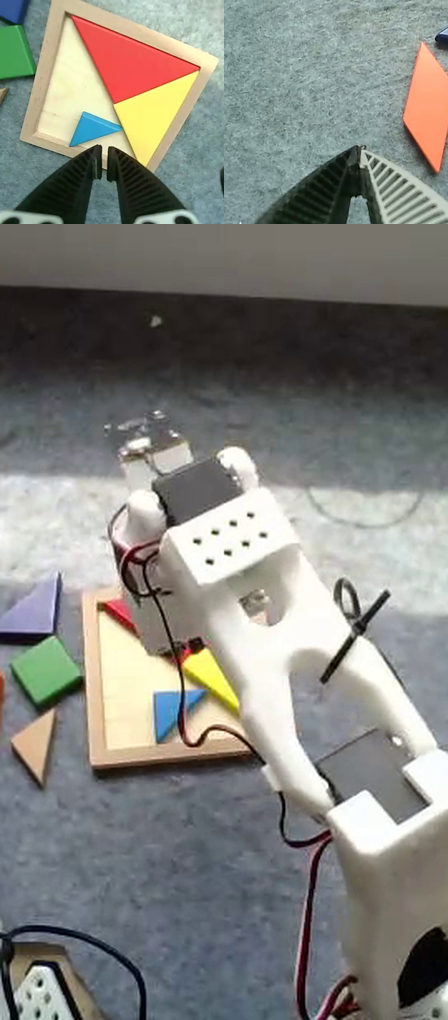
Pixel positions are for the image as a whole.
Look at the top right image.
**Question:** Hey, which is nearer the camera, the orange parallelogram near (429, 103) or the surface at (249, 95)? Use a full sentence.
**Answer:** Comparing the orange parallelogram near (429, 103) and the surface at (249, 95), the smaller distance from the camera belongs to the orange parallelogram near (429, 103).

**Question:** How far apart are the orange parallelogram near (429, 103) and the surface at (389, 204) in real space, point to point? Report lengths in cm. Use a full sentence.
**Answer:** The distance separating the orange parallelogram near (429, 103) and the surface at (389, 204) is roughly 9 cm.

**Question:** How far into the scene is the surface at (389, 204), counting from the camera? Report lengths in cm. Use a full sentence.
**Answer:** The picture puts the surface at (389, 204) at a depth of 9 cm.

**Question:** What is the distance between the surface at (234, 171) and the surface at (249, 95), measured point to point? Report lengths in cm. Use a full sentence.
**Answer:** The surface at (234, 171) and the surface at (249, 95) are 5 cm apart.

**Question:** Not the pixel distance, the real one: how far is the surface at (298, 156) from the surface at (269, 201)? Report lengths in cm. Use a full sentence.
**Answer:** Going straight from the surface at (298, 156) to the surface at (269, 201) covers 3 cm.

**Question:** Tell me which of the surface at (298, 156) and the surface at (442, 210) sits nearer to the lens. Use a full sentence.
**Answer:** In this photo, of the surface at (298, 156) and the surface at (442, 210), the one closer to the camera is the surface at (442, 210).

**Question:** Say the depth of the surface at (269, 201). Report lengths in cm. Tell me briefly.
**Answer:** The camera depth at the surface at (269, 201) is 19 cm.

